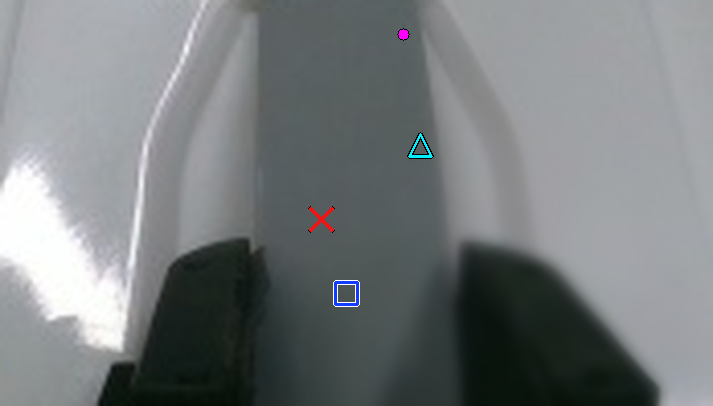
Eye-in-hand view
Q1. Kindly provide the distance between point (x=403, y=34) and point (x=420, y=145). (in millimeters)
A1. 21 millimetres

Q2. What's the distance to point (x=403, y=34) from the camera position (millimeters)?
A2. 122 millimetres

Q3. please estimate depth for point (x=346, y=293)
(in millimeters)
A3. 96 millimetres

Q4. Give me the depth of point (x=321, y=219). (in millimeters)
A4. 99 millimetres

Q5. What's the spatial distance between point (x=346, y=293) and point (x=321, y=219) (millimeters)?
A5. 9 millimetres

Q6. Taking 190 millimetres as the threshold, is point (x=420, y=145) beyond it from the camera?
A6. no

